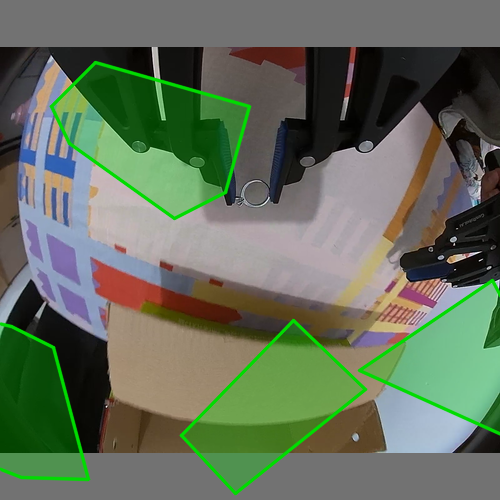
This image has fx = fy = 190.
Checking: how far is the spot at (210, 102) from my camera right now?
It's roughly 10.7 cm from the lens.
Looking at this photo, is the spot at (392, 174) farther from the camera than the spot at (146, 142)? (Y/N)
Y
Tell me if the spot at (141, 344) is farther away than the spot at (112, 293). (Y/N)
N
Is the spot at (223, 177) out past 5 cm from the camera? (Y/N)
Y
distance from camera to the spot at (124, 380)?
The spot at (124, 380) sits about 8.5 cm away.
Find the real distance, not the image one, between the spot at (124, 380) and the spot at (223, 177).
The distance is about 14.9 cm.
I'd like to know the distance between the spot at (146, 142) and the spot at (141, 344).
Estimated: 10.9 cm.
